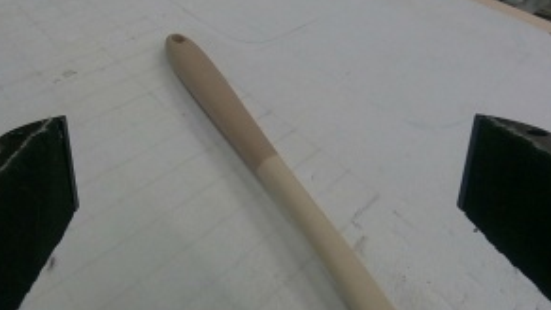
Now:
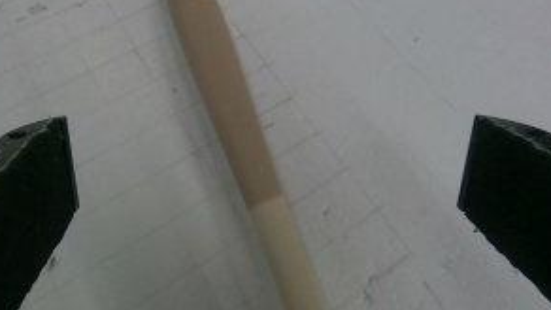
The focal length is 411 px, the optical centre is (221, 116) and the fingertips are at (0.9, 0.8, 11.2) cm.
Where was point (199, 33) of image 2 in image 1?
[198, 72]
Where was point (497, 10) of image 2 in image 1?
[399, 56]
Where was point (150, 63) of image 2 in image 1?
[162, 99]
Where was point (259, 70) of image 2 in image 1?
[244, 98]
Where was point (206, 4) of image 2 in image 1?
[200, 57]
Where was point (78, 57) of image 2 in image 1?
[105, 100]
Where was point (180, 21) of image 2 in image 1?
[182, 69]
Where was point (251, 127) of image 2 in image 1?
[250, 120]
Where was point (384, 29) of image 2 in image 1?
[325, 69]
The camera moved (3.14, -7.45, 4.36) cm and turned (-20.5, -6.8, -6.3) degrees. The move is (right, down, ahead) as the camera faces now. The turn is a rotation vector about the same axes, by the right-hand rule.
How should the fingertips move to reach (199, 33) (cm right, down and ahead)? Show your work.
Same point in image 1: (198, 72)
Lens distortion: small
With the camera's turn undone = (198, 72) rotated by (20.5, 6.8, 6.3) degrees = (262, -90)
Disparity in y = -90 - 33 = -123 px
Pixels from centre = -90 - 116 = -206 px
Depth = (focal length · move down - pixels from centre · move ahead) / disparity = (411 · (-7.45) - (-206) · 4.36) / (-123) = (-3061.95 - (-898.16)) / (-123) = -2163.79 / (-123) = 17.6 cm
Right of the camera = (x - centre x) · depth / focal length = (199 - 221) · 17.6 / 411 = -0.9 cm
Down from the camera = (y - centre y) · depth / focal length = (33 - 116) · 17.6 / 411 = -3.6 cm
Offset = (right, down, depth) - fingertips = (-0.9, -3.6, 17.6) - (0.9, 0.8, 11.2) = (-1.8, -4.4, 6.4) cm
Is that point where the fingertips would close? no
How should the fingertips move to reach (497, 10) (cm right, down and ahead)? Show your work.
Same point in image 1: (399, 56)
Lens distortion: small
With the camera's turn undone = (399, 56) rotated by (20.5, 6.8, 6.3) degrees = (504, -92)
Disparity in y = -92 - 10 = -102 px
Pixels from centre = -92 - 116 = -208 px
Depth = (focal length · move down - pixels from centre · move ahead) / disparity = (411 · (-7.45) - (-208) · 4.36) / (-102) = (-3061.95 - (-906.88)) / (-102) = -2155.07 / (-102) = 21.1 cm
Right of the camera = (x - centre x) · depth / focal length = (497 - 221) · 21.1 / 411 = 14.2 cm
Down from the camera = (y - centre y) · depth / focal length = (10 - 116) · 21.1 / 411 = -5.4 cm
Offset = (right, down, depth) - fingertips = (14.2, -5.4, 21.1) - (0.9, 0.8, 11.2) = (13.3, -6.2, 9.9) cm
Is that point where the fingertips would close? no
